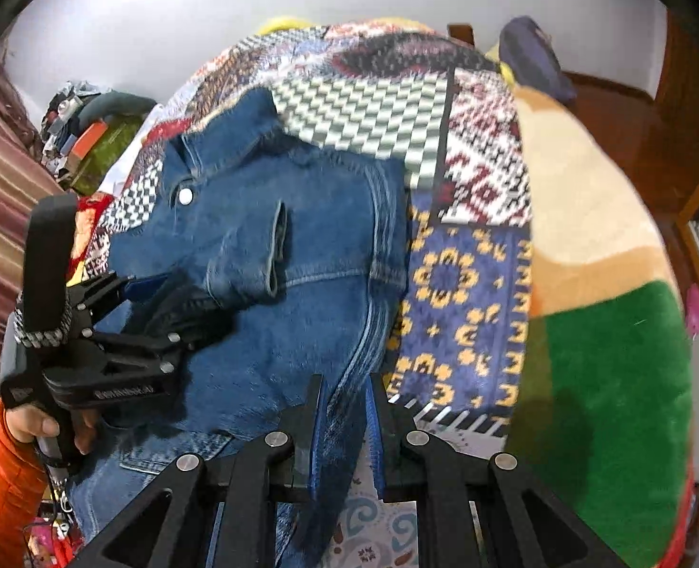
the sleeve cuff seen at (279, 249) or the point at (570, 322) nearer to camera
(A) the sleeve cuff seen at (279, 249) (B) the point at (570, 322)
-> (B)
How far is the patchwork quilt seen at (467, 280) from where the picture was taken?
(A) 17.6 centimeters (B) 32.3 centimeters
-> (A)
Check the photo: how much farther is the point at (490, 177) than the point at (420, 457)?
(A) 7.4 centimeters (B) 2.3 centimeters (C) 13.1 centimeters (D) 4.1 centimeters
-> (C)
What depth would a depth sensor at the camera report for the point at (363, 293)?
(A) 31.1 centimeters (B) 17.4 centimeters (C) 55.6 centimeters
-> (B)
